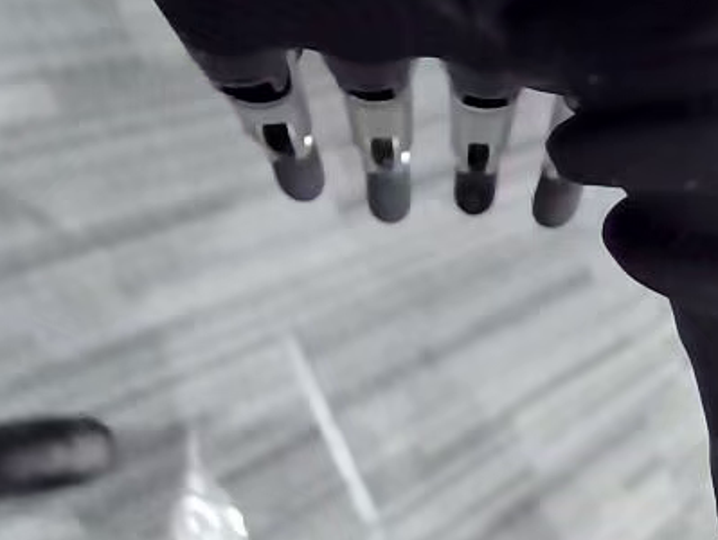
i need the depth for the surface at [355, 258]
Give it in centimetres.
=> It's 66 centimetres away.
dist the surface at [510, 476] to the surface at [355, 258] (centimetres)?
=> Somewhere around 35 centimetres.
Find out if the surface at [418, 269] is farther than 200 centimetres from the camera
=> no
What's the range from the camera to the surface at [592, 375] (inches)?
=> Depth: 30 inches.
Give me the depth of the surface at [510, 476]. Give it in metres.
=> I'd say 0.68 metres.
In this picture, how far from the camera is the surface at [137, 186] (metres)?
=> I'd say 0.61 metres.
